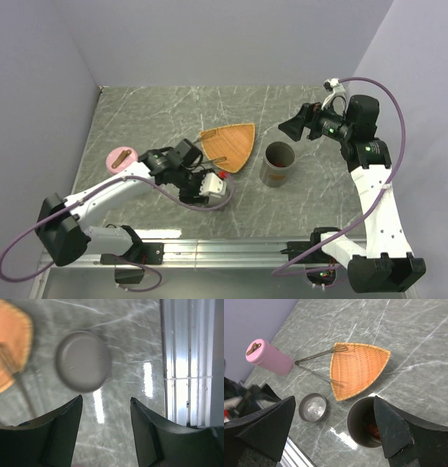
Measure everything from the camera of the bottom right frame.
Prompt: Is the pink cylindrical container at (269,356) small enough across to fit a 5 cm opening? Return a boolean.
Response: false

Prompt: Say how far the pink cylindrical container at (269,356) is from the lid at (313,407).
Response: 27.1 cm

Prompt: At what distance from the camera does the pink cylindrical container at (269,356) appear?
Response: 55.3 cm

Prompt: Order the lid at (313,407) and the lunch box at (354,420) by distance to the camera: which is closest?
Response: the lunch box

